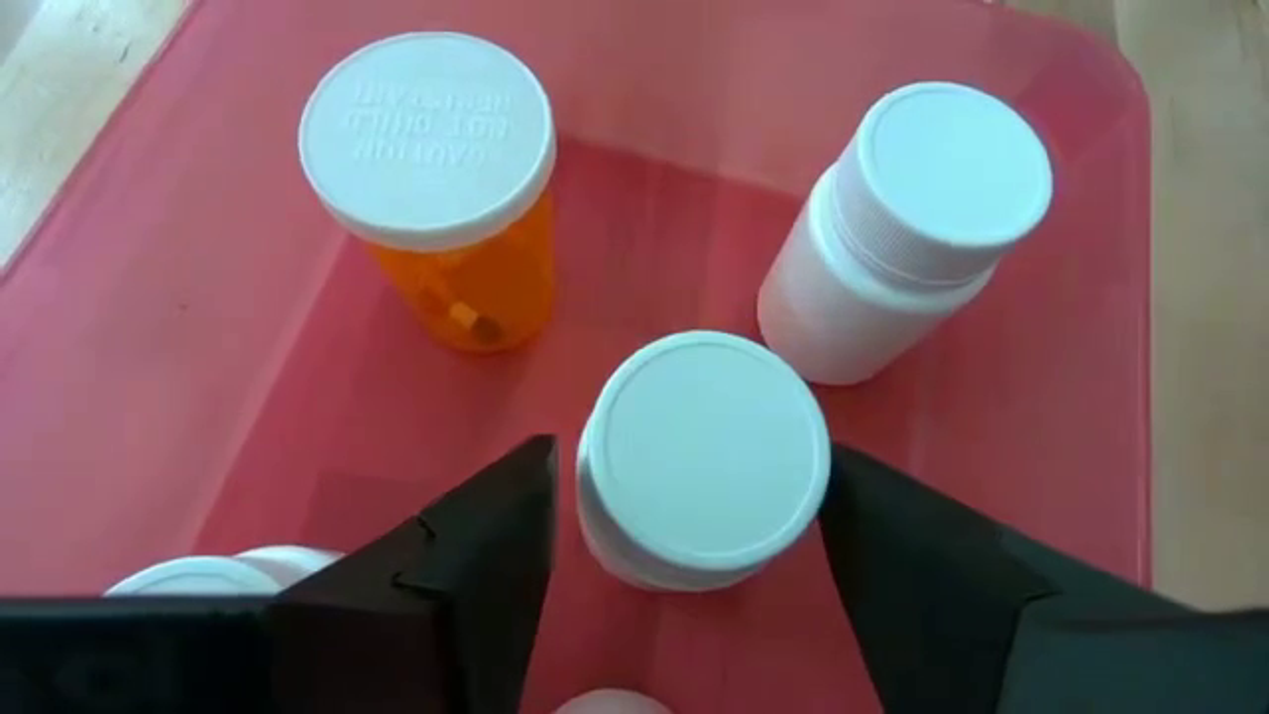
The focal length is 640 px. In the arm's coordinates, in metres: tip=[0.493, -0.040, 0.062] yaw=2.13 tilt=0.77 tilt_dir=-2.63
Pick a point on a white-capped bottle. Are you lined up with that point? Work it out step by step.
White-capped bottle: pixel (706, 461)
Spot straight below the gripper: (699, 475)
Gap right in the picture ≈ 0.000 m
Gap up in the picture ≈ -0.002 m
Picture right, in the arm's axes = (cos(yaw), sin(yaw)) = (cos(2.13), sin(2.13)) = (-0.531, 0.848)
Picture up, in the arm's axes = (-sin(yaw), cos(yaw)) = (-0.848, -0.531)
Move = gap right × picture right + gap up × picture up = 0.000 × (-0.531, 0.848) + (-0.002) × (-0.848, -0.531) = (0.002, 0.001) m
Target = tip + move = (0.493, -0.040) + (0.002, 0.001) = (0.495, -0.039) m
Distance to move = √(0.002² + 0.001²) = 0.002 m
Lined up (within 0.02 m)? 0.002 < 0.02, so yes
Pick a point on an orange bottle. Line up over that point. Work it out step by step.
Orange bottle: pixel (447, 189)
Spot straight below the gripper: (699, 475)
Gap right in the picture ≈ -0.043 m
Gap up in the picture ≈ 0.045 m
Picture right, in the arm's axes = (cos(yaw), sin(yaw)) = (cos(2.13), sin(2.13)) = (-0.531, 0.848)
Picture up, in the arm's axes = (-sin(yaw), cos(yaw)) = (-0.848, -0.531)
Move = gap right × picture right + gap up × picture up = -0.043 × (-0.531, 0.848) + 0.045 × (-0.848, -0.531) = (-0.015, -0.060) m
Target = tip + move = (0.493, -0.040) + (-0.015, -0.060) = (0.478, -0.100) m
Distance to move = √((-0.015)² + (-0.060)²) = 0.062 m
Lined up to begin with (within 0.02 m)? 0.062 ≥ 0.02, so no
